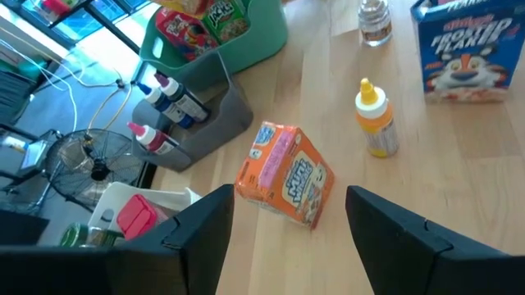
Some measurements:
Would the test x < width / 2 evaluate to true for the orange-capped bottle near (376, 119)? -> no
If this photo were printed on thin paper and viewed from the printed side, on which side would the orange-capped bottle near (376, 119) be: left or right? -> right
